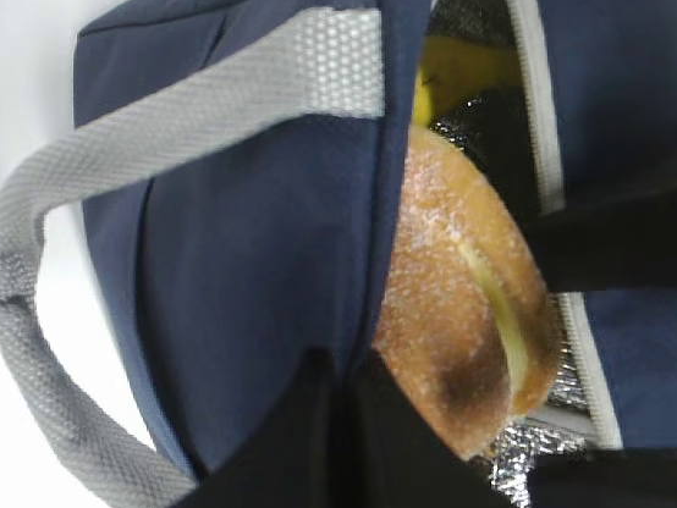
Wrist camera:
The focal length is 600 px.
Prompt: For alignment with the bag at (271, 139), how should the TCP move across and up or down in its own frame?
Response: 0.6 inches to the left, 1.9 inches up.

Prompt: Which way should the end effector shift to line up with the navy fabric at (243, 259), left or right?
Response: Left.

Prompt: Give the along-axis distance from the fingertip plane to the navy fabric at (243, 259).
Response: 0.9 inches.

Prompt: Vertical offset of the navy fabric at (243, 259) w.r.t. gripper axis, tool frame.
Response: 0.9 inches up.

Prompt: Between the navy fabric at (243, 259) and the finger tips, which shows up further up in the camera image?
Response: The navy fabric at (243, 259).

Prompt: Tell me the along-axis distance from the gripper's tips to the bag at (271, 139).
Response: 1.0 inches.

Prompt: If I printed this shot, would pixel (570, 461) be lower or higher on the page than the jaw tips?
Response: Lower.

